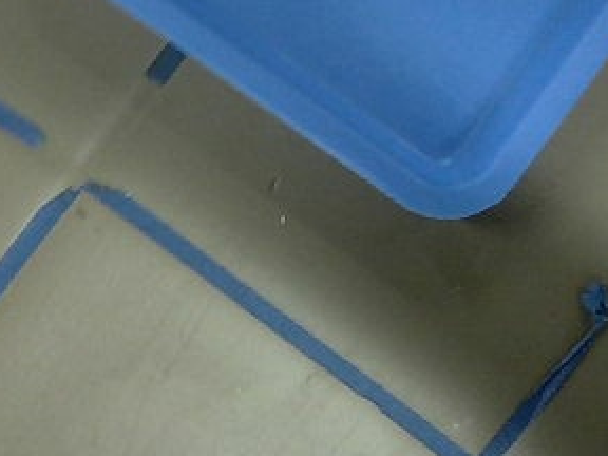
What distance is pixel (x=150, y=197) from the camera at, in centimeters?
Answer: Close to 46.4 cm.
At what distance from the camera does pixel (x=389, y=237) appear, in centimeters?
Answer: It's about 46.8 cm away.
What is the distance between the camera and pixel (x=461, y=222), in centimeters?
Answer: Its depth is about 46.7 cm.
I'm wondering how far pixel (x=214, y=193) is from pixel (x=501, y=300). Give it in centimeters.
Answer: Just about 14.8 cm.
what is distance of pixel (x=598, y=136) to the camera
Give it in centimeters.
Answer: 46.1 cm from the camera.
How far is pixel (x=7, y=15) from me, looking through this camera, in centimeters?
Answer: Somewhere near 45.1 cm.
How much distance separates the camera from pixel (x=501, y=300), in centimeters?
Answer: Close to 47.4 cm.
